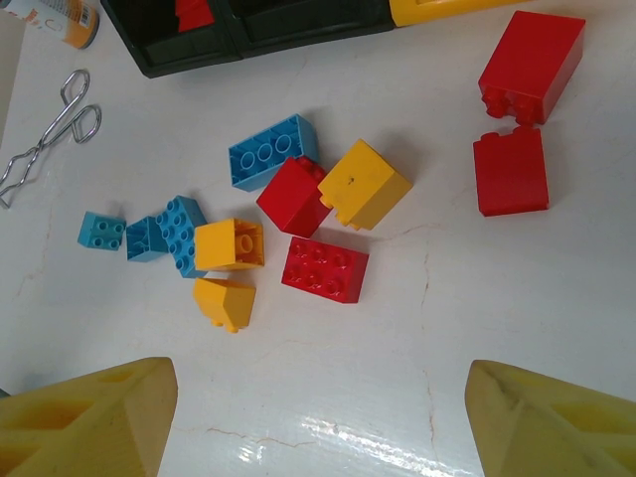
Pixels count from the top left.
What width must the gripper clear to close on the small red lego near column 325, row 270? No need to be exact. Say it as you would aloud. three centimetres
How long is it, the small red lego near column 325, row 270? No need to be exact. Say it as you would aloud. five centimetres
At what distance from the camera does the small red lego near column 325, row 270 appear? No need to be exact. Say it as you would aloud. twenty-four centimetres
